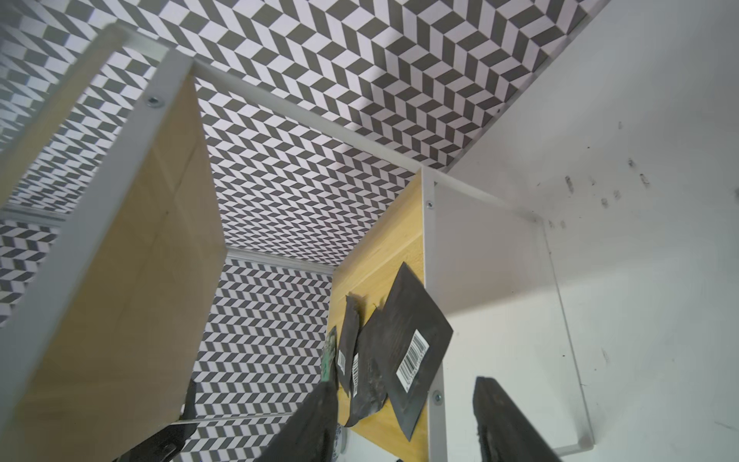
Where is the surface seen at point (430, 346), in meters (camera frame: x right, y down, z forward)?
(0.026, 0.060, 0.159)

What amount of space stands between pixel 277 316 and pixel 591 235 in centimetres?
84.8

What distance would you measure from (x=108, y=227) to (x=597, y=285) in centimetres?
33.3

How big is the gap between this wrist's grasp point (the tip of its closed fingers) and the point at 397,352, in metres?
0.095

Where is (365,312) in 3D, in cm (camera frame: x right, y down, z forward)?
(-2.4, 6.9, 27.0)

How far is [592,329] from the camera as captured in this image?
226 millimetres

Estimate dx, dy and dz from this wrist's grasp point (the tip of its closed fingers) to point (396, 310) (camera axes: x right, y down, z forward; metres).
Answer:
(0.006, -0.001, 0.107)

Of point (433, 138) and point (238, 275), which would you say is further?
point (238, 275)

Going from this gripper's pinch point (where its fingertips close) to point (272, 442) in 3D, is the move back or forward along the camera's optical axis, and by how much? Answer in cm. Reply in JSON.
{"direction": "back", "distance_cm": 2.9}

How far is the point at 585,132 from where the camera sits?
0.891 ft

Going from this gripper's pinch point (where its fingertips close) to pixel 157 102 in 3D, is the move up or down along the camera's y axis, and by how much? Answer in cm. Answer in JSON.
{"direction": "up", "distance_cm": 12.0}

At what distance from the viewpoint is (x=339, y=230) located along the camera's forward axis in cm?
71.5

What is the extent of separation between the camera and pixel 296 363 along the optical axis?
0.823 metres

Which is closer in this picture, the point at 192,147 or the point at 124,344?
the point at 124,344

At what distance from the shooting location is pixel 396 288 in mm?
213

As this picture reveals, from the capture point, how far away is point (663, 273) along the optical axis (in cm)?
19.4

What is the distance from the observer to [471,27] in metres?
0.305

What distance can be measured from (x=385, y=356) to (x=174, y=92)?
20.5 centimetres

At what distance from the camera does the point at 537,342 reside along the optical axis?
0.267m

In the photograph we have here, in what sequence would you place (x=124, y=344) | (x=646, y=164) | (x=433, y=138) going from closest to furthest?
(x=124, y=344) → (x=646, y=164) → (x=433, y=138)

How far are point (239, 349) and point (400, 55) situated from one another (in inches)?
32.44

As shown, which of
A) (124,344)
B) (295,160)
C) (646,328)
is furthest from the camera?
(295,160)

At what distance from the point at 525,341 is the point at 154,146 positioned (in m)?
0.338

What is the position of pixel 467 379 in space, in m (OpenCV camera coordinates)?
(0.102, 0.167, 0.337)

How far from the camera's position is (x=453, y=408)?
0.345 m

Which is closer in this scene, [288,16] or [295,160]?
[288,16]

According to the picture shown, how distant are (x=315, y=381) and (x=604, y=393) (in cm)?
80.4
